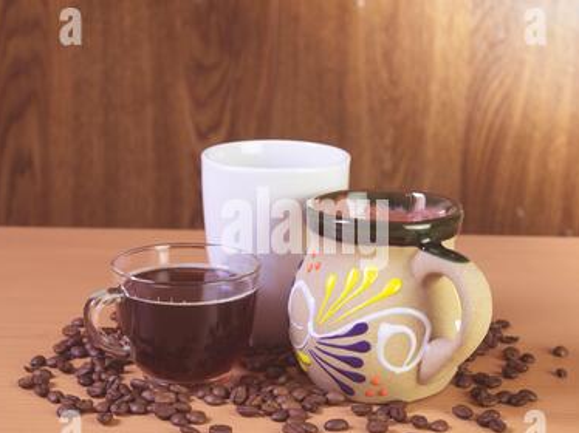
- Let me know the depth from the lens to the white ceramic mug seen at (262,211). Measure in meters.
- About 0.978 meters.
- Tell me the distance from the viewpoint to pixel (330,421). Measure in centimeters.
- I'd estimate 90.0 centimeters.
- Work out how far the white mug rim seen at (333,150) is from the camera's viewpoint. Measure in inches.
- 40.8 inches or so.
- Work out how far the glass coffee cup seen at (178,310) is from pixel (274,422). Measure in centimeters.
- Looks like 8.5 centimeters.
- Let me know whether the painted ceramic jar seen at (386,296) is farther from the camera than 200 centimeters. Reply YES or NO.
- NO
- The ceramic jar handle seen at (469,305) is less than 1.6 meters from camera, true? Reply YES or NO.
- YES
